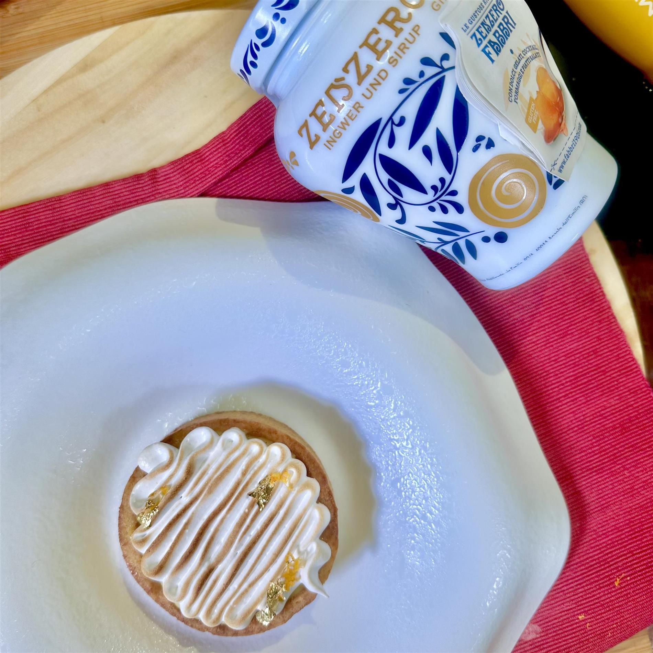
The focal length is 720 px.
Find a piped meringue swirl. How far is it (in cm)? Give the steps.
Location: (227, 524)
Edges: (145, 450), (325, 595)
Size in the image = sqrt((325 - 145)^2 + (595 - 450)^2) = 231 px
True size: about 7.5 cm
Depth = focal length * true size / size in the image = 720 * 7.5 / 231 = 23.4 cm
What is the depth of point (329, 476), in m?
0.252
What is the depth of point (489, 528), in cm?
23.5
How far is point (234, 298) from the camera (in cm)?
23.2
